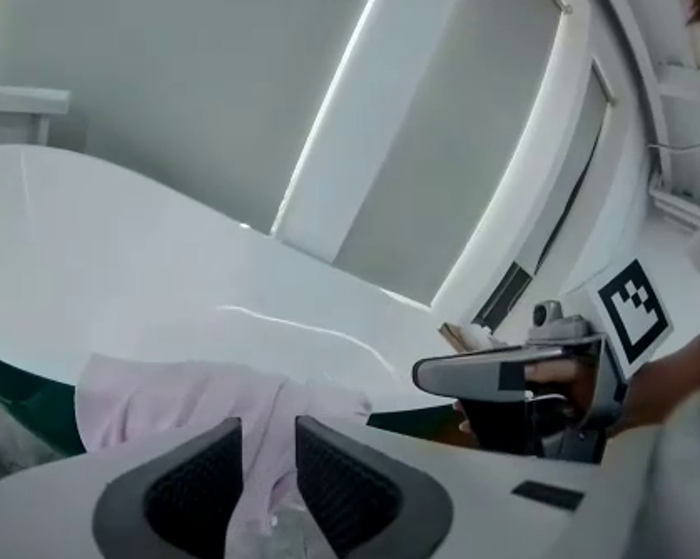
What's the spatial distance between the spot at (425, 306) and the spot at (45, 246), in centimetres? Approximately 156.0 centimetres.
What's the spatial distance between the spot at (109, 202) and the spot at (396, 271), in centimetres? Approximately 116.3 centimetres.
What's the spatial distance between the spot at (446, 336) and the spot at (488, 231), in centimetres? Approximately 71.2 centimetres.
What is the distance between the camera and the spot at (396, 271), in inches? The spot at (396, 271) sits about 49.4 inches away.
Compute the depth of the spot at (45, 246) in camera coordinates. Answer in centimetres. Close to 25.3 centimetres.
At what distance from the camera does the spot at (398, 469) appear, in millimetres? I'd estimate 64 millimetres.
